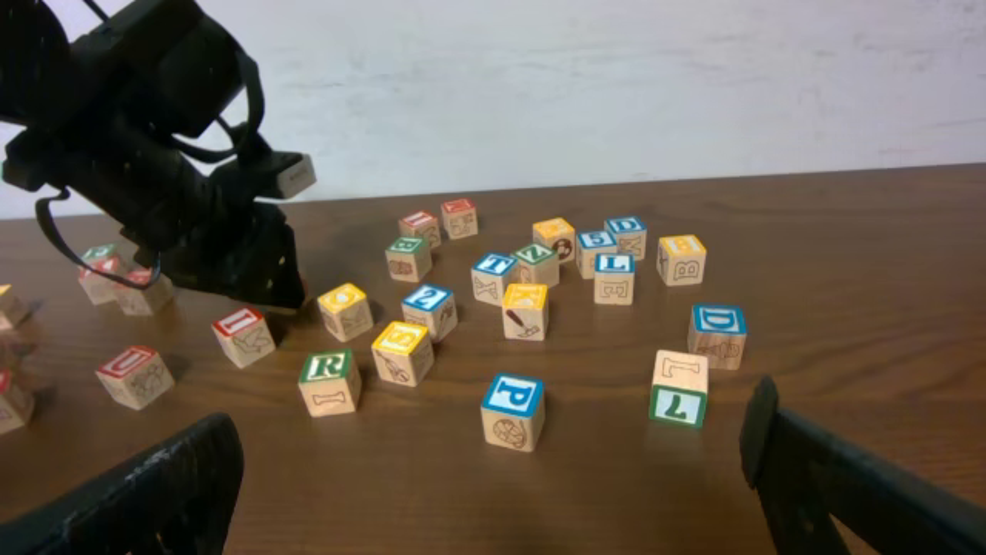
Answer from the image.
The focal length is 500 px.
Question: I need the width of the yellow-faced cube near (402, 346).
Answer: 4.4cm

